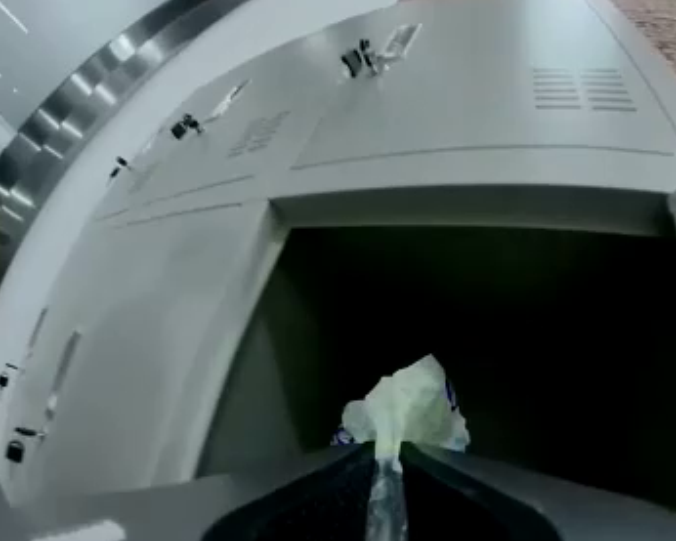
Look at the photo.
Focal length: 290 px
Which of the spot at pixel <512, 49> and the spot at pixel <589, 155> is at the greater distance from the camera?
The spot at pixel <512, 49> is the farther one.
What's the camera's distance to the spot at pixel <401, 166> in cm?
About 18 cm.
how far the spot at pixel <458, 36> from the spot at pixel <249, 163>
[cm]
That's roughly 25 cm.
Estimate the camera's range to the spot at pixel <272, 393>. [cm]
Around 24 cm.
